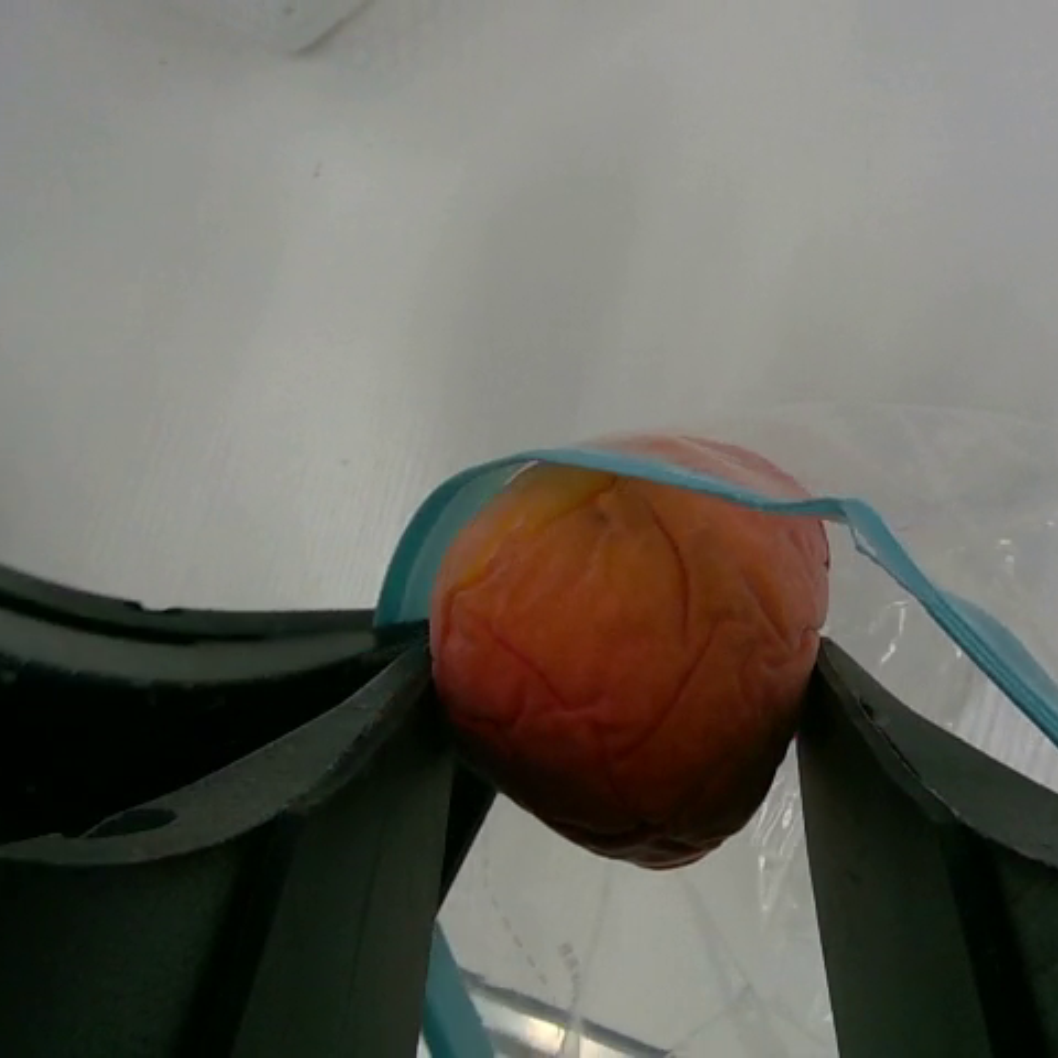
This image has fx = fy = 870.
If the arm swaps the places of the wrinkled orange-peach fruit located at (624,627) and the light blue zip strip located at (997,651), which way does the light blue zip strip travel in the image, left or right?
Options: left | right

left

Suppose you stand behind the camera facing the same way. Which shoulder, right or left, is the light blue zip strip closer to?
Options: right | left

right

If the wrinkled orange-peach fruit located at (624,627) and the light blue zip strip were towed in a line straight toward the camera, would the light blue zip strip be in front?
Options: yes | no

no

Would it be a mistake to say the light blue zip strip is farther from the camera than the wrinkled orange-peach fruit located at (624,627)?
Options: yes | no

no

